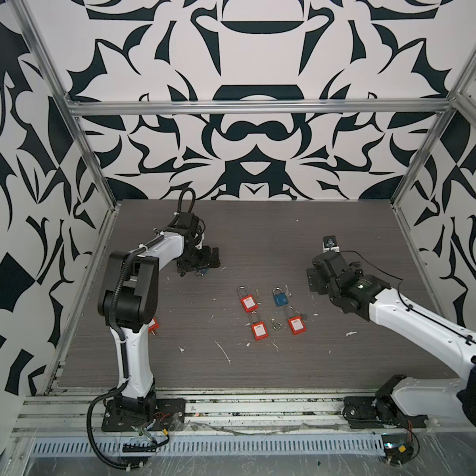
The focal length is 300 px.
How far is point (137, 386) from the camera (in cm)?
62.8
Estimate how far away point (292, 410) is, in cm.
76.7
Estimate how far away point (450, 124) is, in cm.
98.8
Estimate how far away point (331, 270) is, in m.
0.647
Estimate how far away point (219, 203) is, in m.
1.261
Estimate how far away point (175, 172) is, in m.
1.174
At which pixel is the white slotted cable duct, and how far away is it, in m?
(328, 443), 0.718 m
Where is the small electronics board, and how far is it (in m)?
(395, 446), 0.722 m
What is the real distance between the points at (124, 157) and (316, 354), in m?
0.948
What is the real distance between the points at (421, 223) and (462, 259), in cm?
24.8
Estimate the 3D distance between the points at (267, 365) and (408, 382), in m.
0.349
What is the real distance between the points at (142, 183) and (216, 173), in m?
0.307
